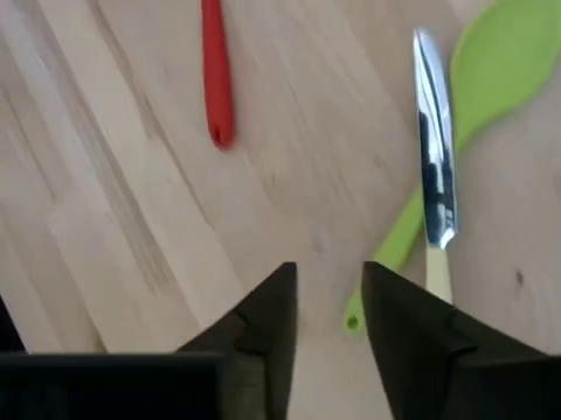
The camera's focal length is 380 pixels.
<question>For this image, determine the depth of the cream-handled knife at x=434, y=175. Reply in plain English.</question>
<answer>Looks like 18.7 cm.</answer>
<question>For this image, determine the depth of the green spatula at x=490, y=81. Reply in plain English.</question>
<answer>Looks like 17.9 cm.</answer>
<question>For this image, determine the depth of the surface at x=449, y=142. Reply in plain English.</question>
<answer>Looks like 18.4 cm.</answer>
